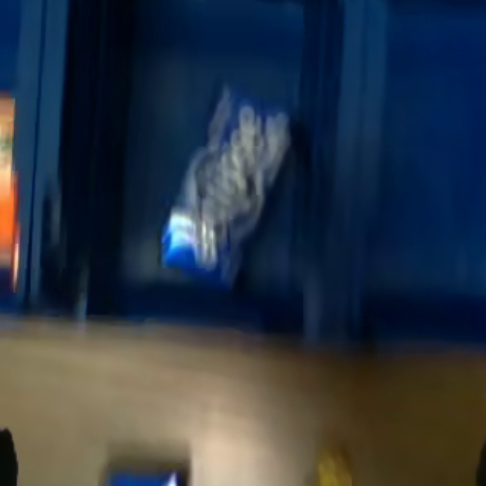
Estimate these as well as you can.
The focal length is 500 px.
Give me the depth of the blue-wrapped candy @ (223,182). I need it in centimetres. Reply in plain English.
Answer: The depth of the blue-wrapped candy @ (223,182) is 21.0 centimetres.
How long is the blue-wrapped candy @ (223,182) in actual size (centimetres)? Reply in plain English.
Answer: Taking its longest dimension, the blue-wrapped candy @ (223,182) measures about 7.5 centimetres.
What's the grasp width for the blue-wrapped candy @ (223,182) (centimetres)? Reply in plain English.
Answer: Side to side, the width of the blue-wrapped candy @ (223,182) is about 3.6 centimetres.
